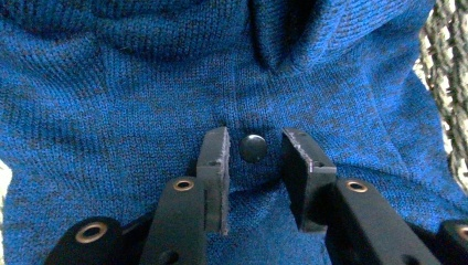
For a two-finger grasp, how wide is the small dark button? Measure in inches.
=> 0.5
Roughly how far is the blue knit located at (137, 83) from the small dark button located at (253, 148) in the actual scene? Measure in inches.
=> 2.4
